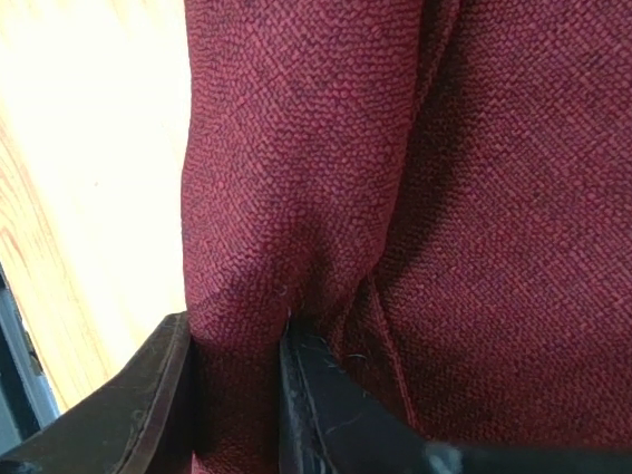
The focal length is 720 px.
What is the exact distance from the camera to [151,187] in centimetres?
18.4

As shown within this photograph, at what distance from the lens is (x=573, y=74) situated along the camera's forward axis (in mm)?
106

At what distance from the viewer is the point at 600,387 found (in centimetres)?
11.5

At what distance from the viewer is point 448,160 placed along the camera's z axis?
12.1 cm

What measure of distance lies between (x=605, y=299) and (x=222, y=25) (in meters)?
0.071

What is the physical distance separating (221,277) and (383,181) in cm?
3.1

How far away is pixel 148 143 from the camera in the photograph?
0.180m

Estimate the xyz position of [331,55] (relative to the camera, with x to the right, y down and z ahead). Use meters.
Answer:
(0.002, -0.027, 0.106)

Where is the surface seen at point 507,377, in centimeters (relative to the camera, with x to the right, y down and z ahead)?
(3.2, 2.4, 12.4)

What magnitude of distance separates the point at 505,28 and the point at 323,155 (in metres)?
0.032

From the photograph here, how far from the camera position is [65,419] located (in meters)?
0.087

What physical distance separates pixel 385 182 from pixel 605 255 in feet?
0.112

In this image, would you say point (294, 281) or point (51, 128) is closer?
point (294, 281)

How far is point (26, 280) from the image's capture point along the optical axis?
0.796 feet

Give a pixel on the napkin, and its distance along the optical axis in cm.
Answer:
(621,183), 10.6 cm

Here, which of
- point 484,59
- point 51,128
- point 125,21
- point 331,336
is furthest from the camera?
point 51,128

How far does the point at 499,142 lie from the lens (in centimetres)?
11.5

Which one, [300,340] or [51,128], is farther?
[51,128]
